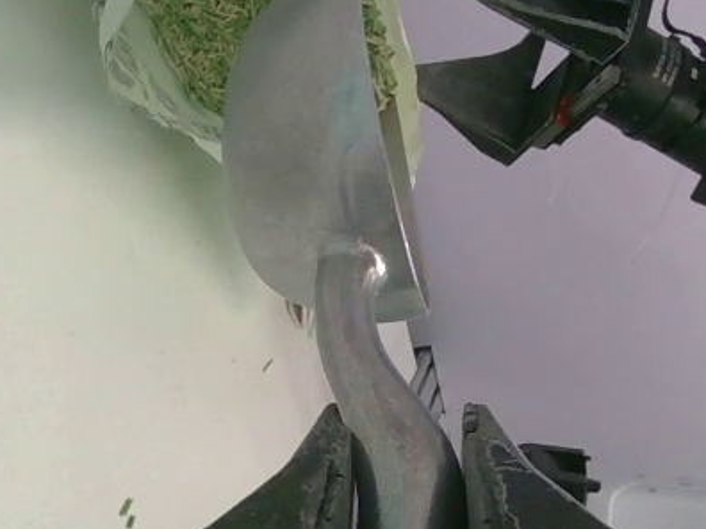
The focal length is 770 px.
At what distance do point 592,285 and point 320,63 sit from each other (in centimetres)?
65.4

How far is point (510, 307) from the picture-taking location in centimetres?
79.5

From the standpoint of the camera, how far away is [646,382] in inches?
30.61

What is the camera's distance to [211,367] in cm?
36.9

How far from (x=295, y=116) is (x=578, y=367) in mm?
687

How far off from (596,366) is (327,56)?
68.7 cm

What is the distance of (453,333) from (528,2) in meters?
0.49

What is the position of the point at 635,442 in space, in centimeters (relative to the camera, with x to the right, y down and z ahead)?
(30.7, 19.3, 79.5)

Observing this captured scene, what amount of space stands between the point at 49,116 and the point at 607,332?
62.4 cm

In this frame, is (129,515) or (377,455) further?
(129,515)

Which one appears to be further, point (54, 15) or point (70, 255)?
point (54, 15)

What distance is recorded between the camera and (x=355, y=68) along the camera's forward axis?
0.549 feet

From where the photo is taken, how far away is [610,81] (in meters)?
0.40

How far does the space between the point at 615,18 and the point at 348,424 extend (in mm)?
321

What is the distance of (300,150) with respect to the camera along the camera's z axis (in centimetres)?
16.8

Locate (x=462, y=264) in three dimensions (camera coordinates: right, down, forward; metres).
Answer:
(0.116, 0.001, 0.797)

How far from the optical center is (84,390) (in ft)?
0.91

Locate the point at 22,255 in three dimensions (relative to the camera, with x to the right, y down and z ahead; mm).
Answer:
(-108, -2, 264)

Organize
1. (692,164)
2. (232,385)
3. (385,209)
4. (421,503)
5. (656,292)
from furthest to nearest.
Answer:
(656,292) > (692,164) > (232,385) > (385,209) > (421,503)

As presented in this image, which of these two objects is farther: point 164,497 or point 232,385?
point 232,385

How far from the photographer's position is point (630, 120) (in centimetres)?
44.0

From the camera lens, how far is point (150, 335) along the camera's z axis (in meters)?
0.33

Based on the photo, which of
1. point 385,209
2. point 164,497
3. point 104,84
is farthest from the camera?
point 104,84
